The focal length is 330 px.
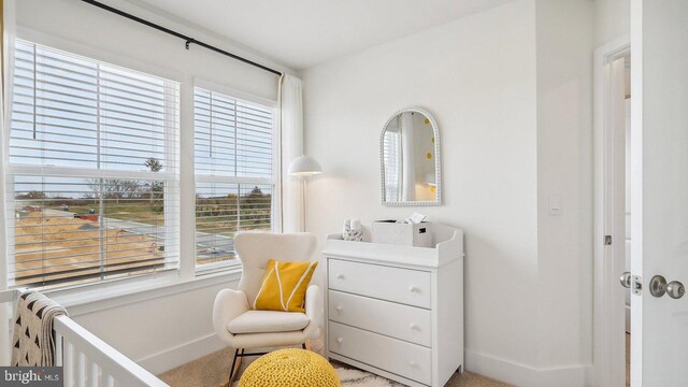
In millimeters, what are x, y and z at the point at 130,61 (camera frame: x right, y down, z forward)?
(-1420, -877, 2213)

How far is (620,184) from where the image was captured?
2059 millimetres

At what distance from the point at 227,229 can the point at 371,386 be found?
1642mm

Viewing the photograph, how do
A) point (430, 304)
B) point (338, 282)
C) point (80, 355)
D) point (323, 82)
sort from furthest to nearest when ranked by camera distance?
point (323, 82), point (338, 282), point (430, 304), point (80, 355)

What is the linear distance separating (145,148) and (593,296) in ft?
10.2

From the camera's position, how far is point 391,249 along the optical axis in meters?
2.19

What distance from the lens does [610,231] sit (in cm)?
204

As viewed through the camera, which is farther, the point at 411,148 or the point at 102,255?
the point at 411,148

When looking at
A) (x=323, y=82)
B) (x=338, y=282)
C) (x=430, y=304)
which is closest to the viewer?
(x=430, y=304)

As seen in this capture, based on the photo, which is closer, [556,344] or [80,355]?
[80,355]

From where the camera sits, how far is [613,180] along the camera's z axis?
2045 millimetres

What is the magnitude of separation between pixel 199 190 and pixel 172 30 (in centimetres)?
118

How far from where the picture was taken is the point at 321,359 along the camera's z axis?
1650 millimetres

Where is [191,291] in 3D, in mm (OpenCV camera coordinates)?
(-1150, 744, 2514)

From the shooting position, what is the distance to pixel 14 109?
5.83ft

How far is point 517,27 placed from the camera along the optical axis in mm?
2152

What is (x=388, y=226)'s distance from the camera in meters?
2.35

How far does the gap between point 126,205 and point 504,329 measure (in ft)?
8.71

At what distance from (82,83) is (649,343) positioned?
2.97m

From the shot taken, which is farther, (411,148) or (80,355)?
(411,148)

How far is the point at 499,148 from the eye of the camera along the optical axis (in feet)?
7.34

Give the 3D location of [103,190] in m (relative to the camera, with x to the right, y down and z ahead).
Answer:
(-1.53, -0.02, 2.12)

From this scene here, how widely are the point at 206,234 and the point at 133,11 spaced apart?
1641 millimetres
